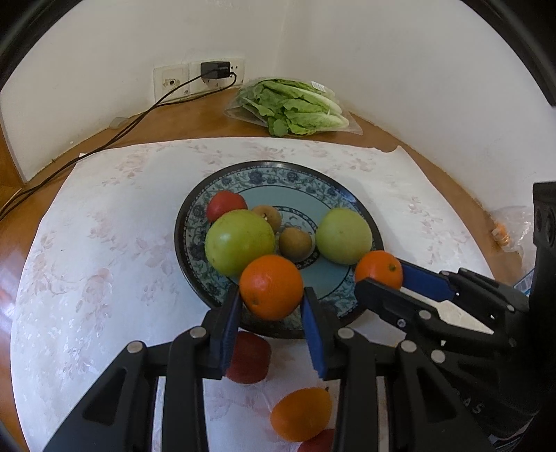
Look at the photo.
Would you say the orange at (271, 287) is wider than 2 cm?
yes

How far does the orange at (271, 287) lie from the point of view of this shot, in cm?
Close to 10.3 cm.

